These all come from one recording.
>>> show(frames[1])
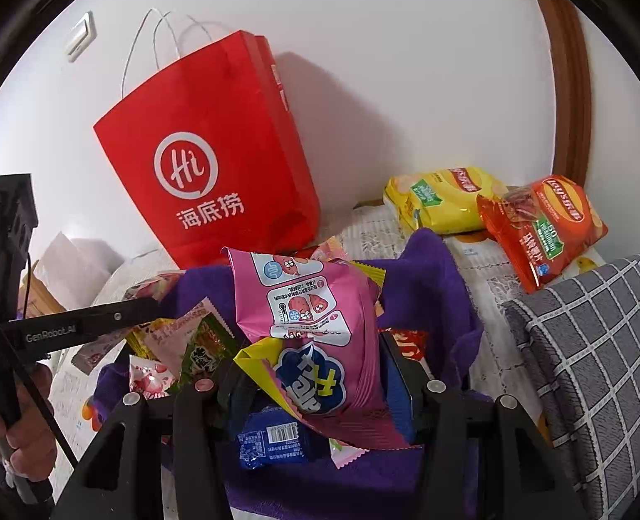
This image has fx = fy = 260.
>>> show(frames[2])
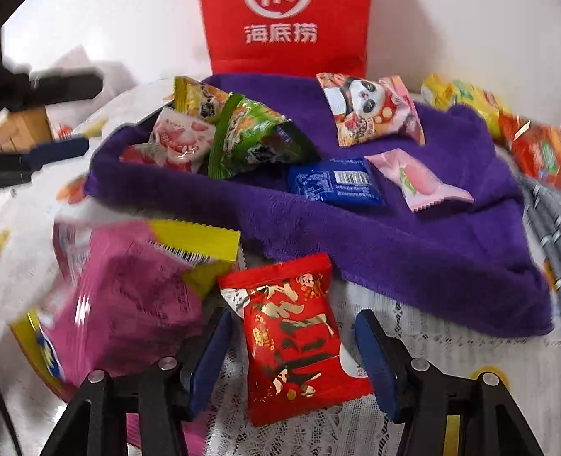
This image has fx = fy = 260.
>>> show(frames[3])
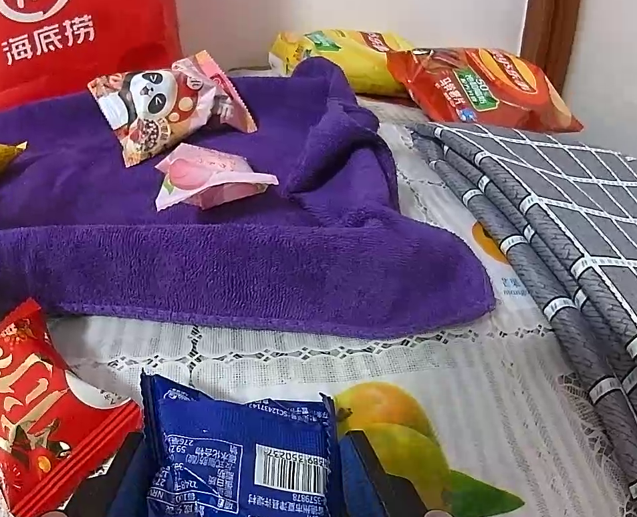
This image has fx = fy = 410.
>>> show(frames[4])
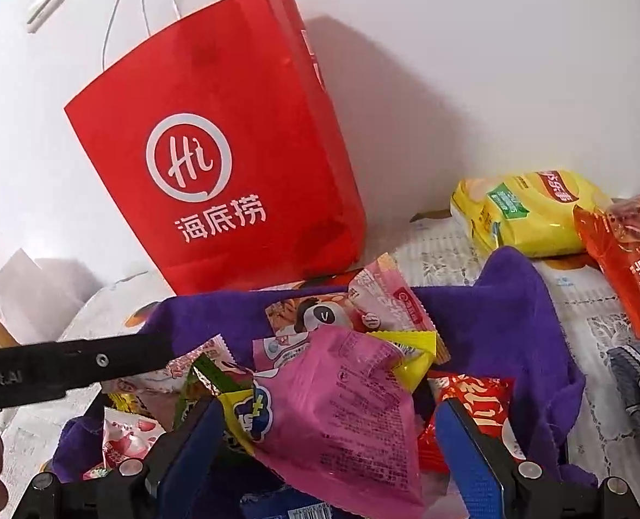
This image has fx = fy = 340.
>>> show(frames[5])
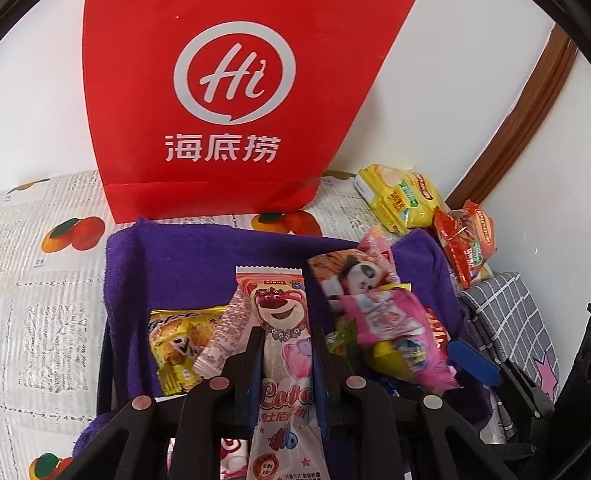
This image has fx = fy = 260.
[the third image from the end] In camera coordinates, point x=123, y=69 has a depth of 12.8 inches.
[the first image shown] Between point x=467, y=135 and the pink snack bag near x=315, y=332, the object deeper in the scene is point x=467, y=135.
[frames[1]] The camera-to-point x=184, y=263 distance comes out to 13.6 inches.
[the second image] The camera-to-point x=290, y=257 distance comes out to 5.1 inches.
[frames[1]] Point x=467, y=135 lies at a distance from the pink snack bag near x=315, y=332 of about 15.1 inches.
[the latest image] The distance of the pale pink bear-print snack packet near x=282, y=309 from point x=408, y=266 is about 8.0 inches.
